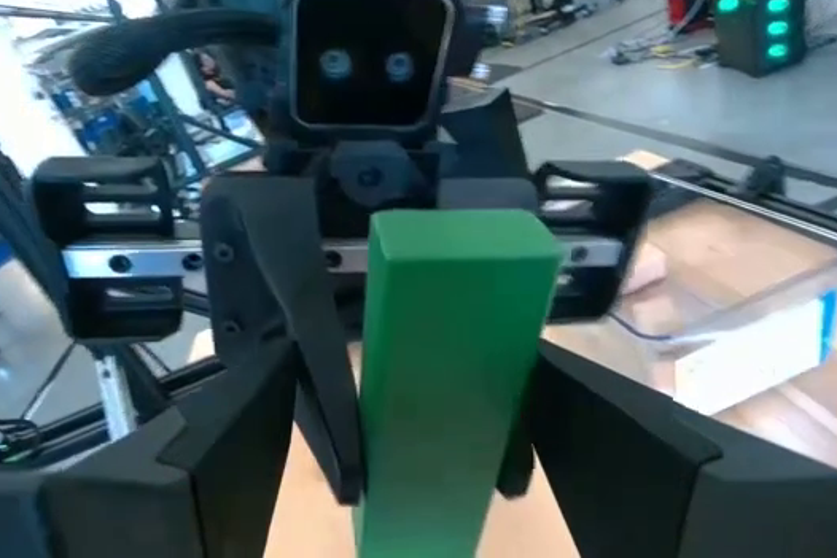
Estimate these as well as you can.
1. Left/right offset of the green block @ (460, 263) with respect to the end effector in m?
0.004 m to the right
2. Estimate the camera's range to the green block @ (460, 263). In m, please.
about 0.077 m
